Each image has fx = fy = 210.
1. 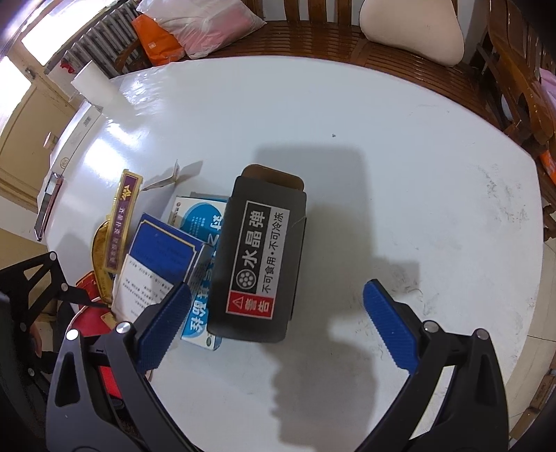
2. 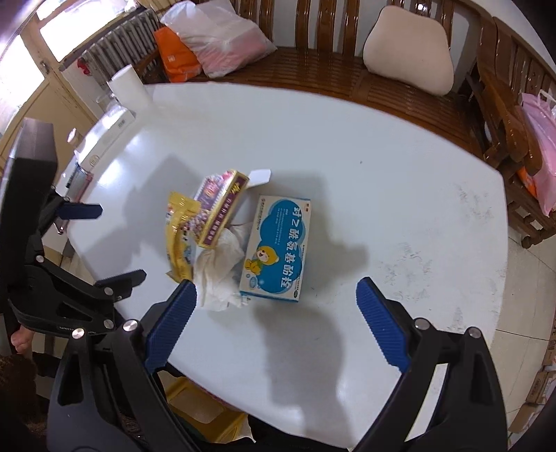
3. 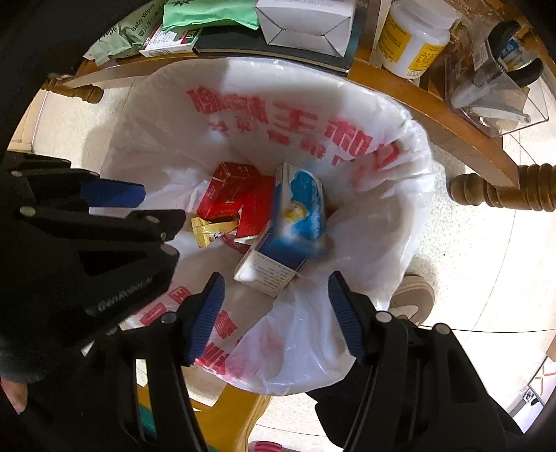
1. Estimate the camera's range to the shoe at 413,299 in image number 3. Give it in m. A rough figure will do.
0.27
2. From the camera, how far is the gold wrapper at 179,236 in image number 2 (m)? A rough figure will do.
0.21
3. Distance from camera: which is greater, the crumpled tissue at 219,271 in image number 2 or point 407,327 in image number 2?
crumpled tissue at 219,271 in image number 2
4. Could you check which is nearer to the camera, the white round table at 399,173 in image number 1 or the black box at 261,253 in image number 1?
black box
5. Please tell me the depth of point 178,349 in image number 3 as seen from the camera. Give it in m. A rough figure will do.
0.06
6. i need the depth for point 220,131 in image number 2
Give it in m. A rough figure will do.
0.33
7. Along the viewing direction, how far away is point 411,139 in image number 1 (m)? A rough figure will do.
0.16
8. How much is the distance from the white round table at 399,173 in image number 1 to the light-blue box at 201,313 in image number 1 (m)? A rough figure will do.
0.19
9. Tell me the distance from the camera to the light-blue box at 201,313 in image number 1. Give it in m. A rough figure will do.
0.13
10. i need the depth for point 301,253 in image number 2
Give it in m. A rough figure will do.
0.22
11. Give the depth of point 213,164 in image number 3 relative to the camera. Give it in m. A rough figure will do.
0.23
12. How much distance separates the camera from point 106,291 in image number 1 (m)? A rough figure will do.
0.15
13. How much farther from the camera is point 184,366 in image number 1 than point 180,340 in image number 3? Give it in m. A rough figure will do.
0.08
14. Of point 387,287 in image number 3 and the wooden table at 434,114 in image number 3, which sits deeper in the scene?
wooden table at 434,114 in image number 3
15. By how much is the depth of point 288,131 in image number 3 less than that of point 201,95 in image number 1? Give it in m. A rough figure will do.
0.07
